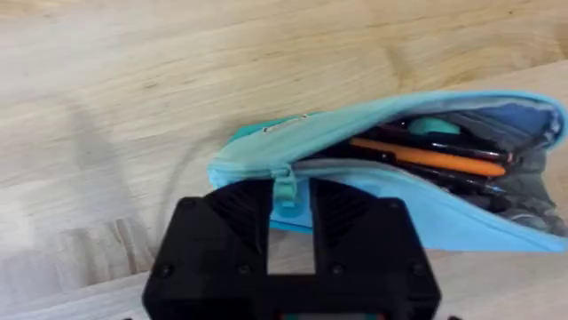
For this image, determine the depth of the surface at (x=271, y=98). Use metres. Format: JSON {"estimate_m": 0.270}
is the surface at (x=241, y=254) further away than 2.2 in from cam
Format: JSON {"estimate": true}
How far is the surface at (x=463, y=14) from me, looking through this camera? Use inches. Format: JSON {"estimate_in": 11.0}
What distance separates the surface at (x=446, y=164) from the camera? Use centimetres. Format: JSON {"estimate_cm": 22.4}
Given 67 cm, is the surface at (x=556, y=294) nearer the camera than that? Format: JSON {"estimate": true}
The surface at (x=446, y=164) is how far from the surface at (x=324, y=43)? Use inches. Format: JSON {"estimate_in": 5.4}
